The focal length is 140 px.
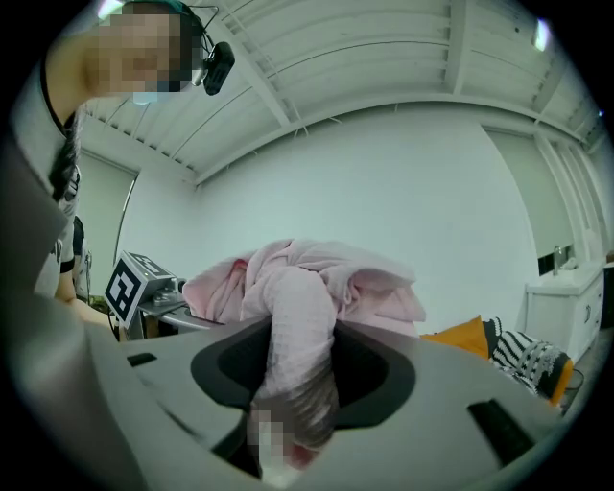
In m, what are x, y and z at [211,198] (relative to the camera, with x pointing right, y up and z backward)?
(-1.535, 0.704, -1.984)

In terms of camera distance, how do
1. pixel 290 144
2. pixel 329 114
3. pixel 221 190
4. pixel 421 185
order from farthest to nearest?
pixel 221 190, pixel 290 144, pixel 329 114, pixel 421 185

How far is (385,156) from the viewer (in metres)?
1.093

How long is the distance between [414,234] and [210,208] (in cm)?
254.1

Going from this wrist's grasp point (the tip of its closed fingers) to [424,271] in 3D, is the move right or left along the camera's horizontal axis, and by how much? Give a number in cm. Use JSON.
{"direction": "right", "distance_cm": 82.8}

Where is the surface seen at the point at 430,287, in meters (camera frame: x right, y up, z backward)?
(0.853, -0.315, -0.818)

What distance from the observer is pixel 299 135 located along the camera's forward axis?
149.6cm

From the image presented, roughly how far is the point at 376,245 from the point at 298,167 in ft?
3.584

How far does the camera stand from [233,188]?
178.7 cm

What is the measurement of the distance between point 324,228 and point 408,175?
0.846 meters

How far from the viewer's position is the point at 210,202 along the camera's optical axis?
1969 mm

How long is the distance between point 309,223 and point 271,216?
43.2 cm

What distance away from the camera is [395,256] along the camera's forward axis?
963 mm

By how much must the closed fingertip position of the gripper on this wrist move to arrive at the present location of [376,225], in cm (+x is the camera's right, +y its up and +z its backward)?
(53.0, 18.2, -94.8)

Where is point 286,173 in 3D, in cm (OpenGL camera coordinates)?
(-24.2, 75.1, -146.6)

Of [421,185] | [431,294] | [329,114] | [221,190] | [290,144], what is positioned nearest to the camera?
[431,294]

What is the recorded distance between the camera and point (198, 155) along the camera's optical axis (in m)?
1.691

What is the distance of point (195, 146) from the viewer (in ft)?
4.964

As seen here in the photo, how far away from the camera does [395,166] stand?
104.9cm

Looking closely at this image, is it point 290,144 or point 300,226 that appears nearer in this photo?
point 300,226

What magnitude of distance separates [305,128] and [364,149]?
2.397 feet

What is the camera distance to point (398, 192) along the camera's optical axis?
40.13 inches

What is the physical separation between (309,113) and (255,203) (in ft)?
3.811

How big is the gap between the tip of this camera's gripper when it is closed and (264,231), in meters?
1.425

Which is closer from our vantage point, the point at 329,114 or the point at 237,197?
the point at 329,114

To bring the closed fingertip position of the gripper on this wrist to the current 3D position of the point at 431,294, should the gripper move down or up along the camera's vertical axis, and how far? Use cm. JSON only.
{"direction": "down", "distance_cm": 31.5}

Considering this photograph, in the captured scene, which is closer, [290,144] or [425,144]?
[425,144]
